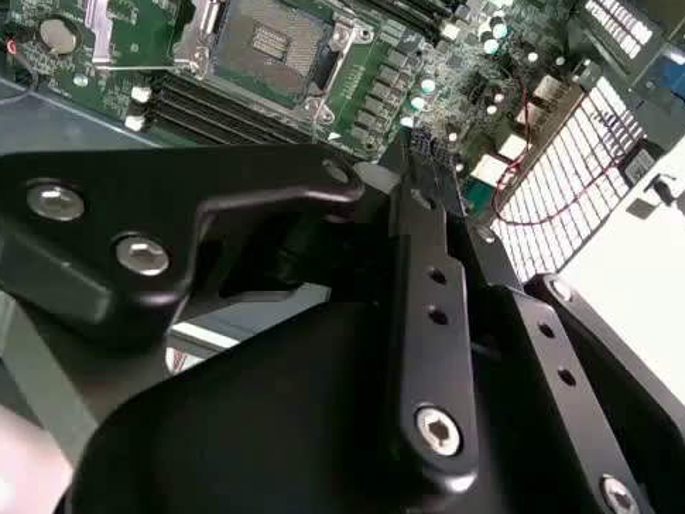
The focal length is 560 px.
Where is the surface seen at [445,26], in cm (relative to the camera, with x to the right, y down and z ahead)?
(5.5, -12.2, 29.4)

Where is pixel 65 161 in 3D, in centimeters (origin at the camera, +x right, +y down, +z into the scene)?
(-4.1, -1.4, 8.4)

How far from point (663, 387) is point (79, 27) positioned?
0.35 meters

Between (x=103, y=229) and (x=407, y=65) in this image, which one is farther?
(x=407, y=65)

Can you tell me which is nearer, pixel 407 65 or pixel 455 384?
pixel 455 384

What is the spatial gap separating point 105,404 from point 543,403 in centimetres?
6.2

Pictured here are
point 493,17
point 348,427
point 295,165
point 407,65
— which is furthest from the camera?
point 407,65

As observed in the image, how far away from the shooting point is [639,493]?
0.240ft

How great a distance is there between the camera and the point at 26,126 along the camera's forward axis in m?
0.33

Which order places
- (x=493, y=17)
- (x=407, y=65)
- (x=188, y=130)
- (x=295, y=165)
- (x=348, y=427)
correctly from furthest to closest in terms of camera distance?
(x=188, y=130) → (x=407, y=65) → (x=493, y=17) → (x=295, y=165) → (x=348, y=427)

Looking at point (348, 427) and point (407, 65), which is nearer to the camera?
point (348, 427)

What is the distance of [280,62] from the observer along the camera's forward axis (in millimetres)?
332

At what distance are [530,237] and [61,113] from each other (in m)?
0.29

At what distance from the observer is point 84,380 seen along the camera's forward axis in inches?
2.82

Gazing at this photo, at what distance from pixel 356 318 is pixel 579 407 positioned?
3.8 centimetres

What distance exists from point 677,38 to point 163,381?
0.729 ft

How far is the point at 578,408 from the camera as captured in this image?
0.08 meters

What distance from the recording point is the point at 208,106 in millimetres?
355

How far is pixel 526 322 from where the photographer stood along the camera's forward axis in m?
0.10

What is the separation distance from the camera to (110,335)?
0.07 m

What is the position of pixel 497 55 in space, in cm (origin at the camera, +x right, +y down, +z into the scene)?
(8.9, -11.5, 31.7)

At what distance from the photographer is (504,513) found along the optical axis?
0.07 metres

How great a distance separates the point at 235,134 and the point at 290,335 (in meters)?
0.30
